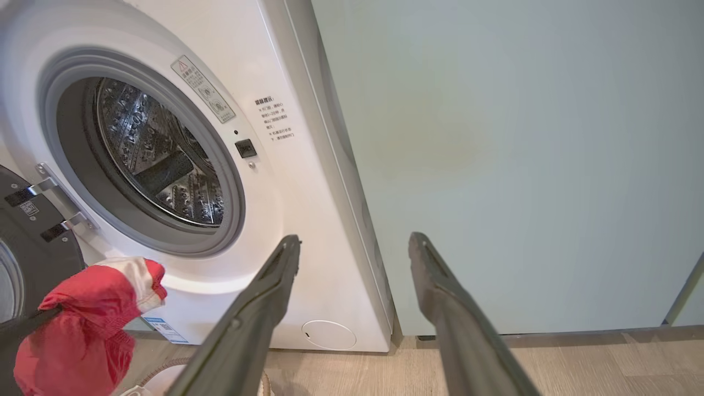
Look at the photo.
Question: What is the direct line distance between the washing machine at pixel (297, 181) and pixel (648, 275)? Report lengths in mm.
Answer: 487

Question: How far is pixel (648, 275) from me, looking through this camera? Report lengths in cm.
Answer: 34.6

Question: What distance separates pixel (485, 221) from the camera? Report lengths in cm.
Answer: 33.4

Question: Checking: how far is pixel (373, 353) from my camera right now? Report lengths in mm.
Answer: 566

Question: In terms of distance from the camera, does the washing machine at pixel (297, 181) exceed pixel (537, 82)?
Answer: yes

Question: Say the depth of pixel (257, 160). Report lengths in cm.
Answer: 34.8

